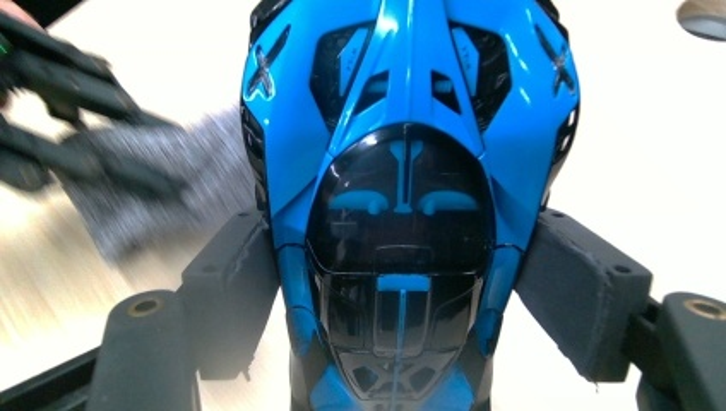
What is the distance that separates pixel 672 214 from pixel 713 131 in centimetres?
5.9

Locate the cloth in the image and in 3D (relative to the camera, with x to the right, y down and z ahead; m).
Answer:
(134, 220), at (-0.123, 0.008, 0.199)

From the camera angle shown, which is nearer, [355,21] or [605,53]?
[355,21]

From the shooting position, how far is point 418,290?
0.248ft

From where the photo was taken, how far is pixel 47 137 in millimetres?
174

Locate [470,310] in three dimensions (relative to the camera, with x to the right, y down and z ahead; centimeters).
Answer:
(2.3, 2.3, 8.0)

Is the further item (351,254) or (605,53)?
(605,53)

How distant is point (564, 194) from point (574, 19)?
14.0 centimetres

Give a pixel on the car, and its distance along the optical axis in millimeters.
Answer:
(403, 172), 69 millimeters

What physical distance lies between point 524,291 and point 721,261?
15.6 cm

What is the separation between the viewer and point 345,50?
6.5 centimetres

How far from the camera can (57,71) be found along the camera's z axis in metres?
0.184

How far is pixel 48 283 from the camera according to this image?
24.9 cm

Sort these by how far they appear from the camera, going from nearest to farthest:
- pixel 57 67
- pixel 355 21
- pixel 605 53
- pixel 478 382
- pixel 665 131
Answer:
pixel 355 21 → pixel 478 382 → pixel 57 67 → pixel 665 131 → pixel 605 53

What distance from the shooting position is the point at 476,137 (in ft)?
0.224

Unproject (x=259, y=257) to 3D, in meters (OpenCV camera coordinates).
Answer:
(-0.021, 0.011, 0.077)

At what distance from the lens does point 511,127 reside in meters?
0.067

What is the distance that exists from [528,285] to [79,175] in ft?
0.661

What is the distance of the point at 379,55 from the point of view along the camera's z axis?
2.53 inches
